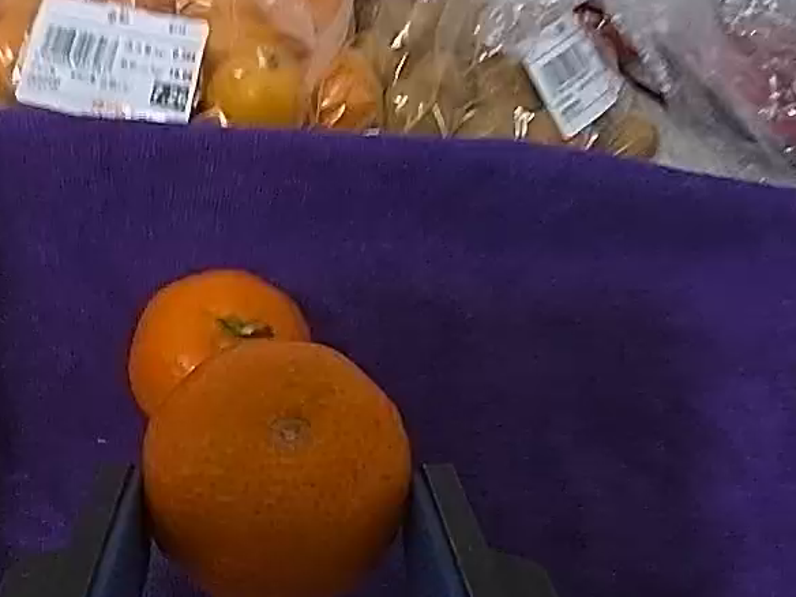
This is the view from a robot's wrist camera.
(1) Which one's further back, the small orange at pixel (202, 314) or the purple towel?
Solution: purple towel
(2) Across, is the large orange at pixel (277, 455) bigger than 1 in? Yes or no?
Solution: yes
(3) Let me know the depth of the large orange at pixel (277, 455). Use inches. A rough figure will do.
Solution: 4
